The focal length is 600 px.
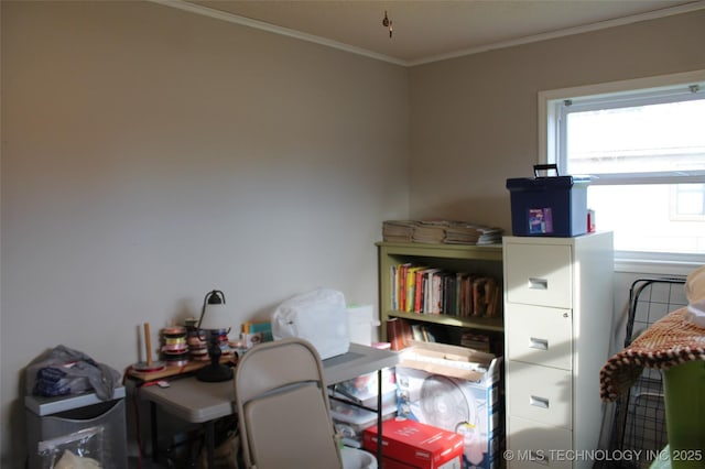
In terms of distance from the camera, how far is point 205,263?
2.92 m

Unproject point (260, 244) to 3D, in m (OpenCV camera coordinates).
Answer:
(-0.49, 0.06, 3.17)

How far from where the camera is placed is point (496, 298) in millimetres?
3414

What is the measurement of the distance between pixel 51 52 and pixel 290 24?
4.02 feet

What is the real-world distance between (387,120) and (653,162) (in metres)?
1.60

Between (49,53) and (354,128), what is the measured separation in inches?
70.3

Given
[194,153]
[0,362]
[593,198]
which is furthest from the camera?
[593,198]

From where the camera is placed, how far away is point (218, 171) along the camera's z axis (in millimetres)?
2967

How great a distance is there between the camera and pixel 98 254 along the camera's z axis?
254 centimetres

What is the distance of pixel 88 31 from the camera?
8.16 ft

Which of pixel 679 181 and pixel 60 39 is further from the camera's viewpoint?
pixel 679 181

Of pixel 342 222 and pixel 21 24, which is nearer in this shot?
pixel 21 24

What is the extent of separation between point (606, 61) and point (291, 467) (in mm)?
2575

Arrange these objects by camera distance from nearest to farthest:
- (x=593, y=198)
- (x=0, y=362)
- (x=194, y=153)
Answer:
(x=0, y=362) < (x=194, y=153) < (x=593, y=198)

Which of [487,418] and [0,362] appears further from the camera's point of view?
[487,418]

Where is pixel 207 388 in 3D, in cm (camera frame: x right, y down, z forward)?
(-59, 63, 246)

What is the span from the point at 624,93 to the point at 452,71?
1.06 metres

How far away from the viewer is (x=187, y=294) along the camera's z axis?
2.85m

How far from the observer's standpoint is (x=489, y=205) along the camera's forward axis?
367cm

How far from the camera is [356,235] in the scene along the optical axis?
3.71 m

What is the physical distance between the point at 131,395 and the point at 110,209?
2.71 ft

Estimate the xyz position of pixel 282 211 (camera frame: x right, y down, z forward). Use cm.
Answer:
(-38, -12, 327)

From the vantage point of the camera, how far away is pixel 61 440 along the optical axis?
2.13 meters
